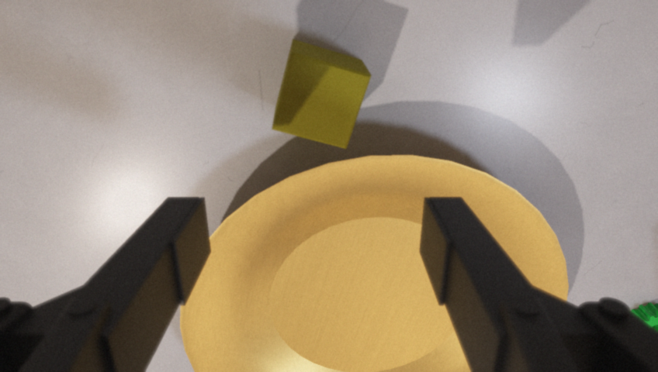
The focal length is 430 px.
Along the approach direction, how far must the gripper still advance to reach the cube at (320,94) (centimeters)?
3.9 centimeters from the fingertips.
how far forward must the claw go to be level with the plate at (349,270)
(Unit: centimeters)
7.2 centimeters from the fingertips.
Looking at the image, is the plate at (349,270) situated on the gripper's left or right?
I'd say right.
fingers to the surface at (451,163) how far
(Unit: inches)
2.8 inches.
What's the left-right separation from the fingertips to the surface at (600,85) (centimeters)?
12.1 centimeters to the right, roughly.
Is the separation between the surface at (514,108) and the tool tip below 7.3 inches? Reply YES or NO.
YES
